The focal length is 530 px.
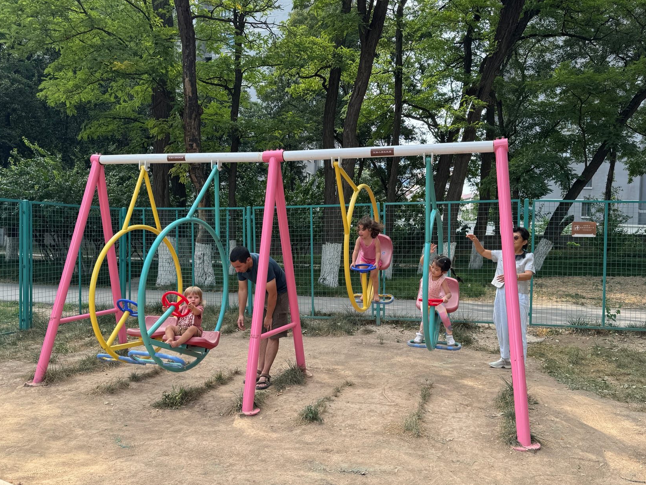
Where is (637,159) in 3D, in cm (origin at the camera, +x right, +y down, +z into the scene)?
(1308, -344, 2234)

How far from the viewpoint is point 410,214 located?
13824 millimetres

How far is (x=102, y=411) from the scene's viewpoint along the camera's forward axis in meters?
5.34

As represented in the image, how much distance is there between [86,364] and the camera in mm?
7041

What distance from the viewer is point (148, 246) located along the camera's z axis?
14212 mm

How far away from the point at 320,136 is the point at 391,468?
63.4 feet

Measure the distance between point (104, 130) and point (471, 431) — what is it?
1550 cm

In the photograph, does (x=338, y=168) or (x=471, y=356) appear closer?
(x=338, y=168)

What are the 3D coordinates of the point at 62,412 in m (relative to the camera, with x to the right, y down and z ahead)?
(-2.59, 1.69, 5.30)

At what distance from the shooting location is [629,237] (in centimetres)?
1332

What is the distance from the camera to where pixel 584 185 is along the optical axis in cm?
1907

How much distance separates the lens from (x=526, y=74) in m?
23.1

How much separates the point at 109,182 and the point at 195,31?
5.25 meters

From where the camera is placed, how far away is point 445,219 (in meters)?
16.0

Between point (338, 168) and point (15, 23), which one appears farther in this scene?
point (15, 23)

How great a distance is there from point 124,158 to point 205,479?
4.31 metres

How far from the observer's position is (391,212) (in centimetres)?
1386

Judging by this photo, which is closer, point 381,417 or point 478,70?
point 381,417

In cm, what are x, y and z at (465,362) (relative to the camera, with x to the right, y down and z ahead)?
(202, 170, 755)

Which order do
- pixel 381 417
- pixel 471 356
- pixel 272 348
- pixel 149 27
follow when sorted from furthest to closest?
pixel 149 27 → pixel 471 356 → pixel 272 348 → pixel 381 417

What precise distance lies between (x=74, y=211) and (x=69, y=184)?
83cm

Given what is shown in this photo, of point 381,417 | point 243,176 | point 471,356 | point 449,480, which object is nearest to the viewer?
point 449,480

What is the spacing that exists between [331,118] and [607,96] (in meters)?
9.22
